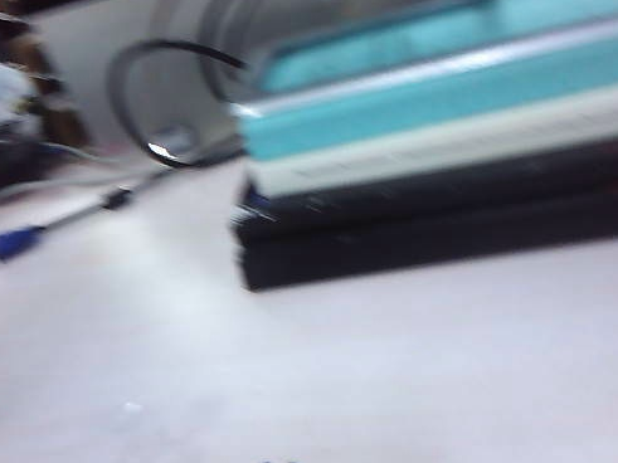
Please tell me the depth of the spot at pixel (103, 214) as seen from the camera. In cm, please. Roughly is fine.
about 54 centimetres

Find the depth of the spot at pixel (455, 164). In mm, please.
about 331 millimetres

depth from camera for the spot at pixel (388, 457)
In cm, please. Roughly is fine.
about 24 centimetres

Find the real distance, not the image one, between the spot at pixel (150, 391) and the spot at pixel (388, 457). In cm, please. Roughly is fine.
about 14 centimetres

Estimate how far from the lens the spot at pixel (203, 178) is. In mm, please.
about 550 millimetres

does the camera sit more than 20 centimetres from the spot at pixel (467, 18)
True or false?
true

